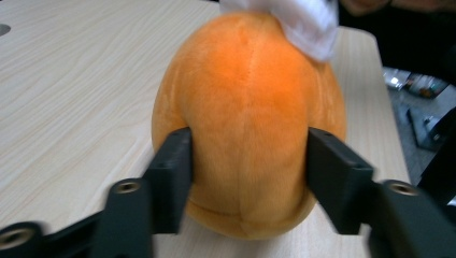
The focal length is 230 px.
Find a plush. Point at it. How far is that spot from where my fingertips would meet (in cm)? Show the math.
Where the fingertips would meet: pixel (247, 144), depth: about 11.4 cm
Plush: pixel (245, 90), depth: about 8.6 cm
Ahead = object depth - fingertip depth = 8.6 - 11.4 = -2.8 cm
Right of the fingertips: about -0.3 cm
Down from the fingertips: about -2.2 cm
Straight-line distance = sqrt(ahead^2 + right^2 + down^2) = sqrt((-2.8)^2 + (-0.3)^2 + (-2.2)^2) = 3.6 cm
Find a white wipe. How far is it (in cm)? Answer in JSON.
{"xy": [308, 18], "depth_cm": 10.2}
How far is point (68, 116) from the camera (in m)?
0.216
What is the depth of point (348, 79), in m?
0.291
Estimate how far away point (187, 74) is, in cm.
9.6
